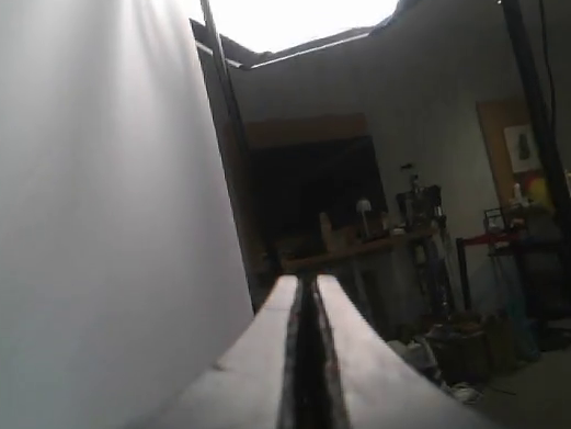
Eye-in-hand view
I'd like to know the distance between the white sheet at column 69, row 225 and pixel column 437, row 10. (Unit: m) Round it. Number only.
4.1
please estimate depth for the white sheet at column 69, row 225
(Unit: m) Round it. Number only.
0.6
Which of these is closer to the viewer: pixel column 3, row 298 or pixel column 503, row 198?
pixel column 3, row 298
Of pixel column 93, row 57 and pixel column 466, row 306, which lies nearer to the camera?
pixel column 93, row 57
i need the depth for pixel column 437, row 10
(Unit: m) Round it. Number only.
4.1
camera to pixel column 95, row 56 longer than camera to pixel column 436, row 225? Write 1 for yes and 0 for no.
0
